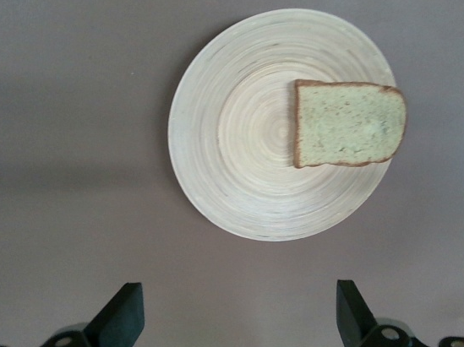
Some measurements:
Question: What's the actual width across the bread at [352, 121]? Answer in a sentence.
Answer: The bread at [352, 121] is roughly 5.5 inches across.

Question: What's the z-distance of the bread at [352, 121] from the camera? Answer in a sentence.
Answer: The bread at [352, 121] lies at roughly 16.6 inches from the camera.

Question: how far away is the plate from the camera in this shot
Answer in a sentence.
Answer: From the lens, the plate is about 16.5 inches away.

